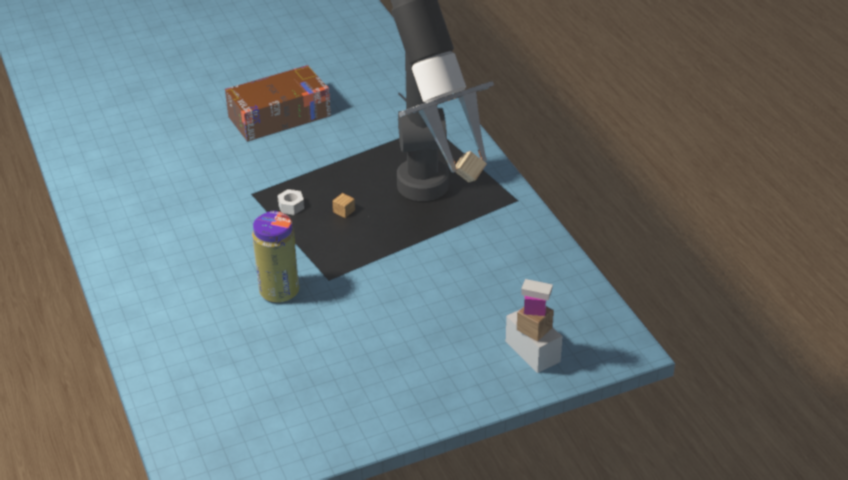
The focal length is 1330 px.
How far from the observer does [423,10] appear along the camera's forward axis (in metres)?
1.672

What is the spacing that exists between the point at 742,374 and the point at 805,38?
5.404 ft

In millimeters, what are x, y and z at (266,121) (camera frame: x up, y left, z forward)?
(214, 284, 2403)

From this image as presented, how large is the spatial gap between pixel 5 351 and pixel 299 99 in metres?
1.364

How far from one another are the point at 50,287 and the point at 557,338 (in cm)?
199.8

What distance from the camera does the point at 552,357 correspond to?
1951mm

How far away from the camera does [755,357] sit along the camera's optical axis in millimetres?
3308

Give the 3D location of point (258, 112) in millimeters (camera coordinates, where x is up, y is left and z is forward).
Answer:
(228, 296, 2383)

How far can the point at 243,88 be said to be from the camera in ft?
7.974

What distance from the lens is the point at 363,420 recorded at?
1883mm

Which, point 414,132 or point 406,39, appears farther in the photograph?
point 414,132

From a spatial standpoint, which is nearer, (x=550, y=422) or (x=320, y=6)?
(x=320, y=6)

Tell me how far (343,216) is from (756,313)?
5.145 feet

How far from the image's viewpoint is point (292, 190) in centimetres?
226.3

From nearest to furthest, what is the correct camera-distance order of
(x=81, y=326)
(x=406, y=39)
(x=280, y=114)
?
(x=406, y=39)
(x=280, y=114)
(x=81, y=326)

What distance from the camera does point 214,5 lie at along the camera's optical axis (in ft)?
9.160

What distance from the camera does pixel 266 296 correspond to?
2.067 m

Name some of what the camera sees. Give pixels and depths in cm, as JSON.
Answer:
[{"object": "box", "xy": [277, 103], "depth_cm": 239.3}]
